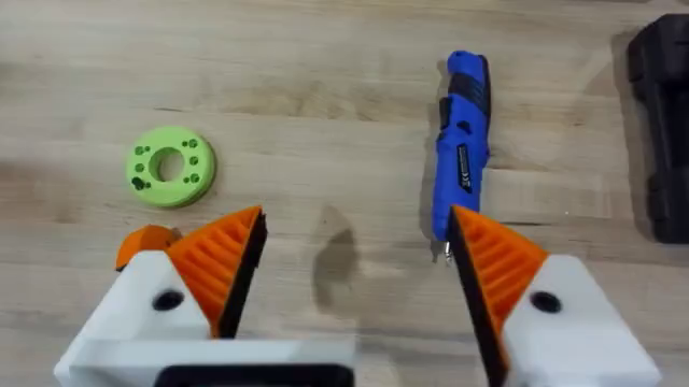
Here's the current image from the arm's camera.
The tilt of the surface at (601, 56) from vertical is 90°.
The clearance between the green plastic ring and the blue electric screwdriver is 23.0 centimetres.
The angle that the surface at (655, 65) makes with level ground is 76°.
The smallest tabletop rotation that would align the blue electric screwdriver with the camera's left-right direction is 85°.
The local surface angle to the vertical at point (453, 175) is 69°.
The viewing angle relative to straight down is 10°.
